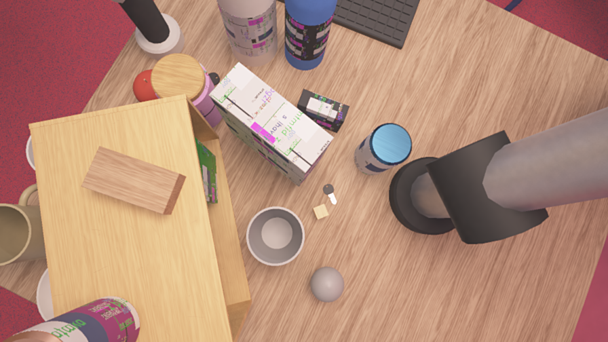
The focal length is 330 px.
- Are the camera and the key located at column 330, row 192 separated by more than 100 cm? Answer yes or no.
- No
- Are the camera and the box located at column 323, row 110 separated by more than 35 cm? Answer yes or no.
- Yes
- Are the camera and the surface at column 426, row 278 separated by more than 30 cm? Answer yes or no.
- Yes
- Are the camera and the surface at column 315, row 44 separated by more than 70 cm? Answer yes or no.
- No
